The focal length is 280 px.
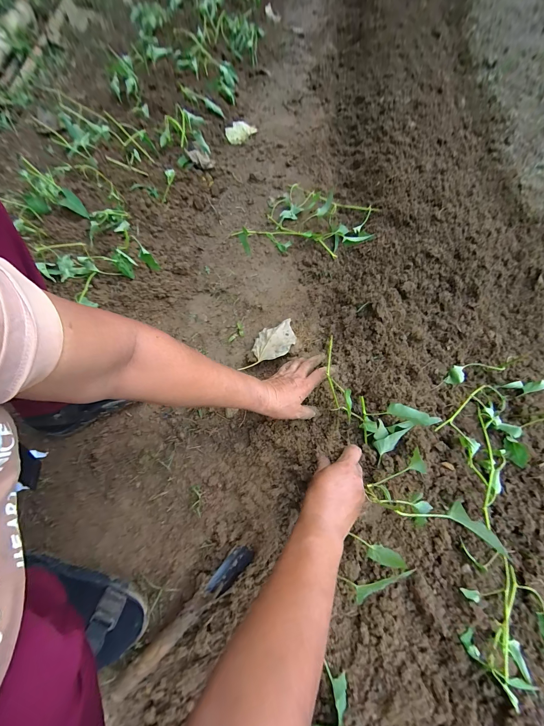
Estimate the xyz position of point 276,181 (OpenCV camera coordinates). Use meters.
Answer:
(0.013, -0.534, 0.823)

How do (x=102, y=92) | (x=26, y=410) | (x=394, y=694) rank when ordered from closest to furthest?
(x=394, y=694) → (x=26, y=410) → (x=102, y=92)

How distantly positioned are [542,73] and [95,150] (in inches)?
64.35

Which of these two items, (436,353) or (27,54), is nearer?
(436,353)

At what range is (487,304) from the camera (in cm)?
62.6

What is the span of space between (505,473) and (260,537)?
1.491 ft

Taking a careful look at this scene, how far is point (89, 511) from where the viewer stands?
1.622 ft

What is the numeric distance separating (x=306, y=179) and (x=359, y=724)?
3.545 ft

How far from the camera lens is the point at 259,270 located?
2.229 feet

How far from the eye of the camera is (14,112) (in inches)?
40.41

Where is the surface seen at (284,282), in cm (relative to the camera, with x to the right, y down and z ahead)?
(2.8, -19.0, 66.1)

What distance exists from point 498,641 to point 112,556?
1.839ft

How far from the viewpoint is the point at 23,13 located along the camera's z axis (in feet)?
4.241

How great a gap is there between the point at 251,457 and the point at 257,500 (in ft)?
0.230

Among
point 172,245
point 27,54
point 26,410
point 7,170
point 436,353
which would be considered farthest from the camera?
point 27,54

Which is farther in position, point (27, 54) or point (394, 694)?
point (27, 54)

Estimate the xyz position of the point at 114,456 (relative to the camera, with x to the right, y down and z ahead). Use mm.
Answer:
(-297, 177, 529)

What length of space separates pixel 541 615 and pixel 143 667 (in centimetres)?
54.1

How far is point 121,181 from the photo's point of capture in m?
0.789

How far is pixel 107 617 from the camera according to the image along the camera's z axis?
0.397 meters

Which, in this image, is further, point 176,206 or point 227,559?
point 176,206

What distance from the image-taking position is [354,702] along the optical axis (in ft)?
1.189

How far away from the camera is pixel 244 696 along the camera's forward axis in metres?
0.190
